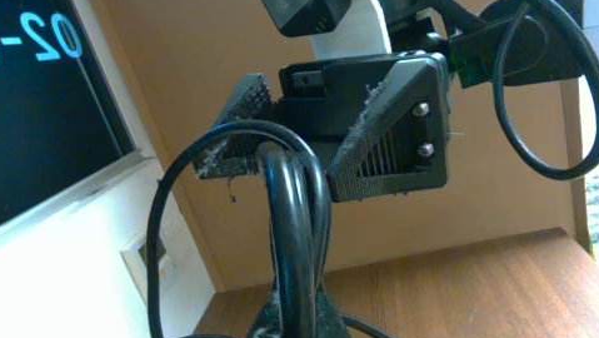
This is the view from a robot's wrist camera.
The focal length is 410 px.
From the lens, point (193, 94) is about 0.873 m away.
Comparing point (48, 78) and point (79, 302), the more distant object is point (48, 78).
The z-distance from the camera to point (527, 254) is 0.783 m.
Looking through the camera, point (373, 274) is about 0.883 m away.
